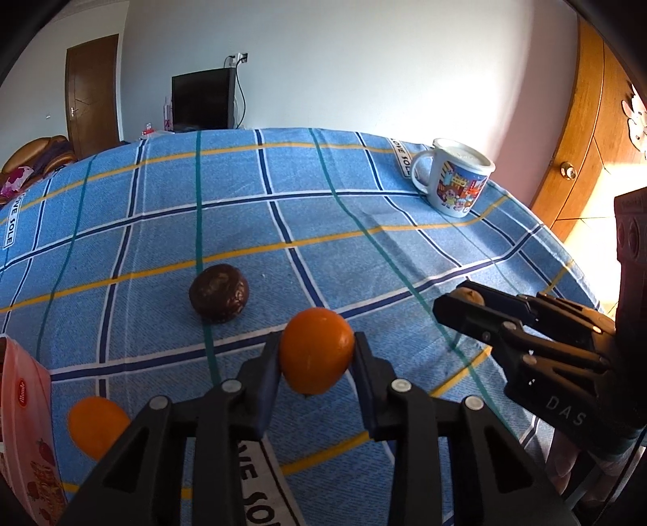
Query: What's the camera depth reading for the TV near (201, 95)? In mm, please.
Result: I'd estimate 1147 millimetres.
Query: Judging by the image, how wide do you think the small orange near (318, 340) is? In mm, please.
Result: My estimate is 31 millimetres.
Query: Measure how far the dark brown round fruit near (218, 294) and the TV near (201, 95) are from each other. In mm, please.
Result: Best guess: 1696 millimetres.
